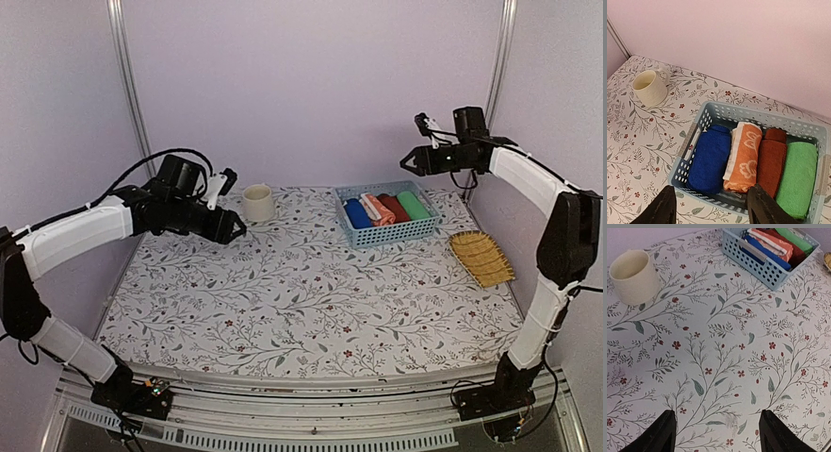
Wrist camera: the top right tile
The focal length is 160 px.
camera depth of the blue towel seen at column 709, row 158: 31.1 cm.
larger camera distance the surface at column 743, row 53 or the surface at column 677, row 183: The surface at column 743, row 53.
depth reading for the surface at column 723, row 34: 35.3 cm.
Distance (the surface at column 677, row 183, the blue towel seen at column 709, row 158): 8.3 cm.
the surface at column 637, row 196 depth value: 34.1 cm.
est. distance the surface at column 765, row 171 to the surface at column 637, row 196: 32.8 cm.
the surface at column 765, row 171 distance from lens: 28.7 cm.
